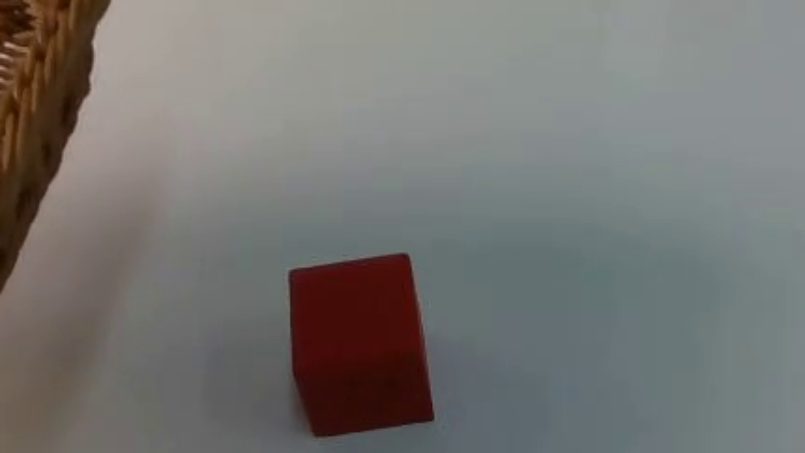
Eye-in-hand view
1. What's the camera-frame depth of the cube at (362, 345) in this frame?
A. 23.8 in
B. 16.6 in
B
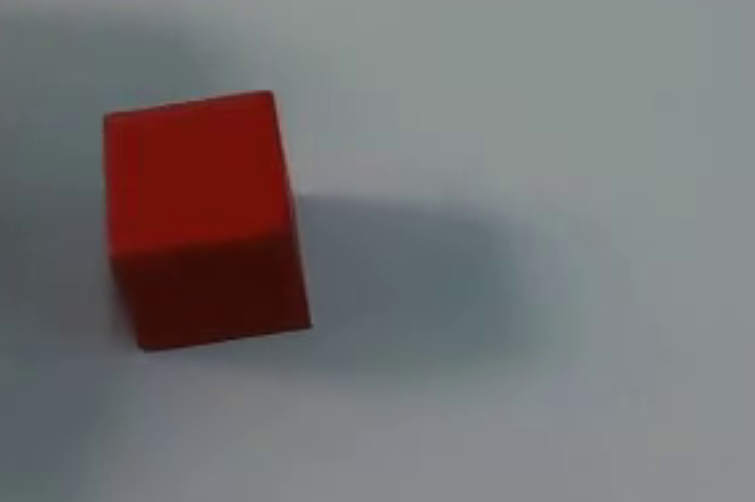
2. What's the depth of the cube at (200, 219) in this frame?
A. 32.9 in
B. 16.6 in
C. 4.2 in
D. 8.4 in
B
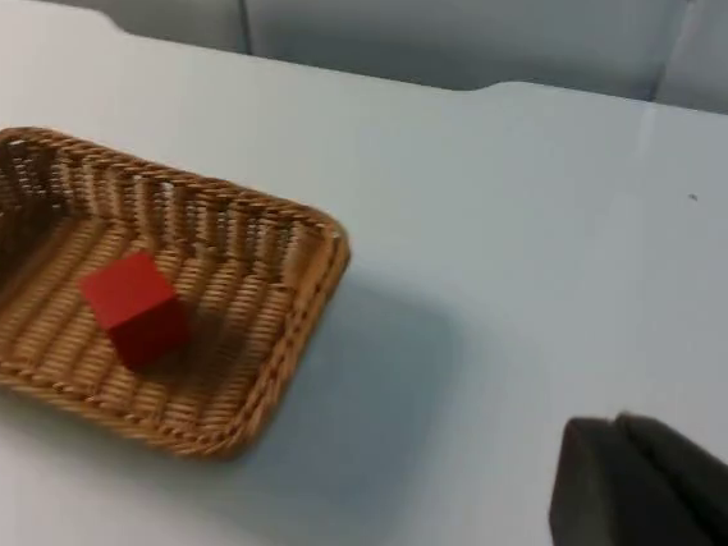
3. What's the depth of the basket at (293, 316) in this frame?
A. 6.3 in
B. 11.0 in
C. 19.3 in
C
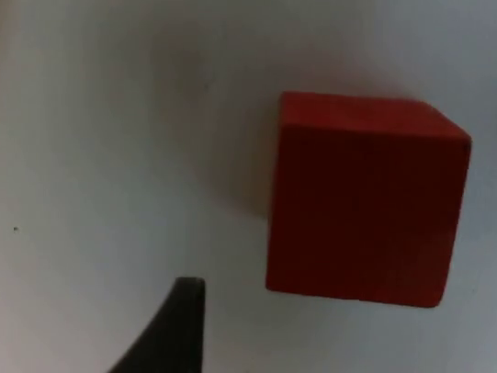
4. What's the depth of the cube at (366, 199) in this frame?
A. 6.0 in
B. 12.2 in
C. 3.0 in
A
